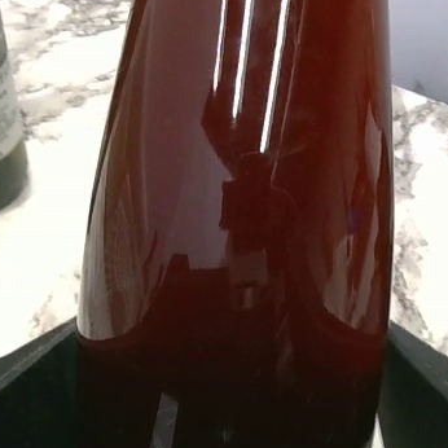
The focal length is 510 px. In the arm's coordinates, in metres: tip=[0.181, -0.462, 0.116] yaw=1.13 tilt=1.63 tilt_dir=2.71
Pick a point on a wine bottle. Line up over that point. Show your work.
Wine bottle: pixel (233, 310)
Going straight down, the gripper lands at: (231, 328)
Error right in the image ≈ -0.006 m
Error up in the image ≈ -0.032 m (as if seen from straight overhead; perspective puts the point's pixel above the landing spot)
Image right, in the arm's axes = (cos(yaw), sin(yaw)) = (cos(1.13), sin(1.13)) = (0.427, 0.904)
Image up, in the arm's axes = (-sin(yaw), cos(yaw)) = (-0.904, 0.427)
Move = error right × image right + error up × image up = -0.006 × (0.427, 0.904) + (-0.032) × (-0.904, 0.427) = (0.026, -0.019) m
Goal = tip + move = (0.181, -0.462) + (0.026, -0.019) = (0.207, -0.481) m
Distance to move = √(0.026² + (-0.019)²) = 0.032 m
Lined up before moving (within 0.02 m)? 0.032 ≥ 0.02, so no
